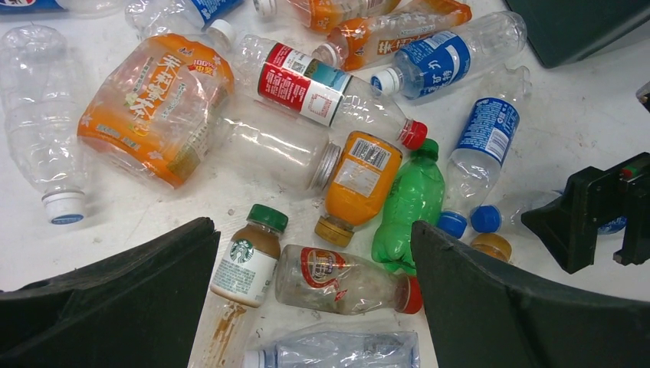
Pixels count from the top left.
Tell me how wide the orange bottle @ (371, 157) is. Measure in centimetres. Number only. 5.6
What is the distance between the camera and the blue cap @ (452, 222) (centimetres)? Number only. 35.5
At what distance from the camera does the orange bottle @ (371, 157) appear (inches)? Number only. 12.8
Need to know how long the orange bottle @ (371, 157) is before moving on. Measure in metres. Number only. 0.115
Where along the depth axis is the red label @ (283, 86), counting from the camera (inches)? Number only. 14.0
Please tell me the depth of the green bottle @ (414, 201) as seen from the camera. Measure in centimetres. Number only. 34.2
